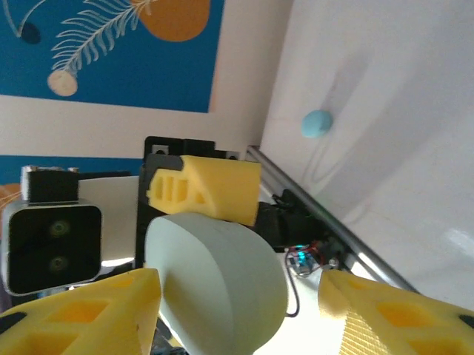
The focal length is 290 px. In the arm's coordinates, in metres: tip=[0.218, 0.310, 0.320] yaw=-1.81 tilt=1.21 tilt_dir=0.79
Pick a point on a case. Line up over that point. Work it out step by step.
Case: at (218, 276)
Spot straight below the gripper: (239, 281)
Error right in the picture ≈ 0.014 m (as if seen from straight overhead; perspective puts the point's pixel left of the landing spot)
Error up in the picture ≈ 0.006 m
Picture right, in the arm's axes = (cos(yaw), sin(yaw)) = (cos(-1.81), sin(-1.81)) = (-0.237, -0.972)
Picture up, in the arm's axes = (-sin(yaw), cos(yaw)) = (0.972, -0.237)
Move = error right * picture right + error up * picture up = 0.014 * (-0.237, -0.972) + 0.006 * (0.972, -0.237) = (0.003, -0.015) m
New position = tip + move = (0.218, 0.310) + (0.003, -0.015) = (0.221, 0.295) m
Distance to move = sqrt(0.003^2 + (-0.015)^2) = 0.015 m
Lined up before moving (within 0.02 m)? 0.015 < 0.02, so yes
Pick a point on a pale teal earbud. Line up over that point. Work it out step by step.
Pale teal earbud: at (318, 123)
Spot straight below the gripper: (239, 281)
Error right in the picture ≈ -0.303 m (as if seen from straight overhead; perspective puts the point's pixel right of the landing spot)
Error up in the picture ≈ 0.141 m
Picture right, in the arm's axes = (cos(yaw), sin(yaw)) = (cos(-1.81), sin(-1.81)) = (-0.237, -0.972)
Picture up, in the arm's axes = (-sin(yaw), cos(yaw)) = (0.972, -0.237)
Move = error right * picture right + error up * picture up = -0.303 * (-0.237, -0.972) + 0.141 * (0.972, -0.237) = (0.209, 0.261) m
New position = tip + move = (0.218, 0.310) + (0.209, 0.261) = (0.427, 0.571) m
Distance to move = sqrt(0.209^2 + 0.261^2) = 0.334 m
Lined up before moving (within 0.02 m)? 0.334 >= 0.02, so no
